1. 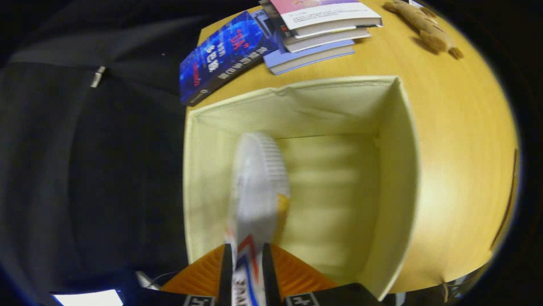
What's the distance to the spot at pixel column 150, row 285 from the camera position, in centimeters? About 48.4 centimeters.
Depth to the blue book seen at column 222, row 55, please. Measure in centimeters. The depth is 35.4 centimeters.
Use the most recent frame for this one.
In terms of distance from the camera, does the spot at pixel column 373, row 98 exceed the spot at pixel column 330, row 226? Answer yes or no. No.
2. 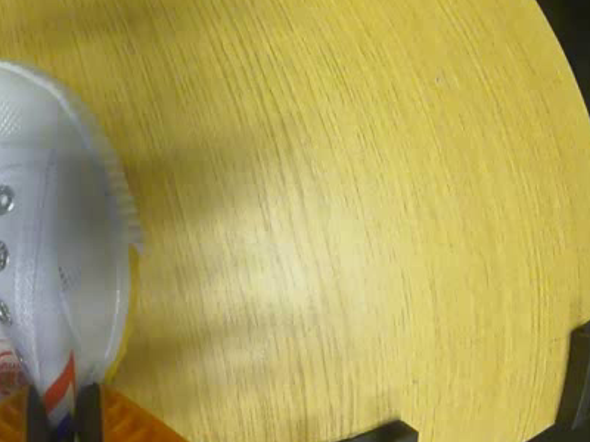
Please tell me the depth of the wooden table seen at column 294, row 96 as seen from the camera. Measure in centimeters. 21.0 centimeters, roughly.
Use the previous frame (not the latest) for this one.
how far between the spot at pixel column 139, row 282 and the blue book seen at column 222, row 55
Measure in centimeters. Around 103.5 centimeters, point to point.
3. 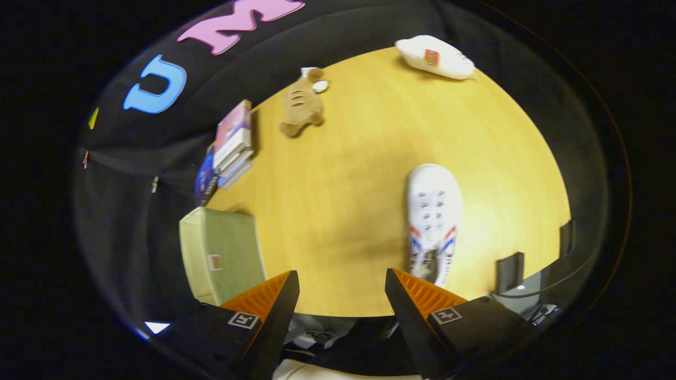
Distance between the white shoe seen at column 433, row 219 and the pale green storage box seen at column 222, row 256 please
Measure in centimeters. Close to 42.2 centimeters.
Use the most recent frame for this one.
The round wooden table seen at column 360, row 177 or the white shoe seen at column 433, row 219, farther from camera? Probably the round wooden table.
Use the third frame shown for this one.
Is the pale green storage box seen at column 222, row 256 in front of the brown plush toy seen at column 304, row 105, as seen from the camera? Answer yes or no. Yes.
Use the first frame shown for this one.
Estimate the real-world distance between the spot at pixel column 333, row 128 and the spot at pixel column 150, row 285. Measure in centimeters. They're about 94.0 centimeters apart.
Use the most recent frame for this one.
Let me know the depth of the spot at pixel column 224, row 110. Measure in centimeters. Depth: 65.2 centimeters.
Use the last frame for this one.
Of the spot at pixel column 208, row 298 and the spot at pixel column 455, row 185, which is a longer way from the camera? It would be the spot at pixel column 208, row 298.
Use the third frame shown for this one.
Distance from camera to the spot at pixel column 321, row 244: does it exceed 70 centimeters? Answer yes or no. No.
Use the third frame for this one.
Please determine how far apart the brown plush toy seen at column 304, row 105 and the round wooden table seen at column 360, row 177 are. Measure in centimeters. It comes to 25.3 centimeters.
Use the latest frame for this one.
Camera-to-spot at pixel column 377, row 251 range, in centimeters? The spot at pixel column 377, row 251 sits about 30.7 centimeters away.
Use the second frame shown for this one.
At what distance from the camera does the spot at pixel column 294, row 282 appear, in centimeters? 20.7 centimeters, roughly.
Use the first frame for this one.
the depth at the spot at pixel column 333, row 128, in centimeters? 24.9 centimeters, roughly.
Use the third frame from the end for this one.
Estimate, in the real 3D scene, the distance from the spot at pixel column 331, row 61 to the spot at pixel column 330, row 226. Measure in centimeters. Roughly 33.6 centimeters.
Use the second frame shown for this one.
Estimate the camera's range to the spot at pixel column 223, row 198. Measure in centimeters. I'd say 20.0 centimeters.
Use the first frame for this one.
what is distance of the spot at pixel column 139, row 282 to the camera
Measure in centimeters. It's 48.5 centimeters away.
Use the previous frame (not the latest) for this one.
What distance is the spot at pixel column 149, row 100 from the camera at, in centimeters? The camera is 19.3 centimeters from the spot at pixel column 149, row 100.
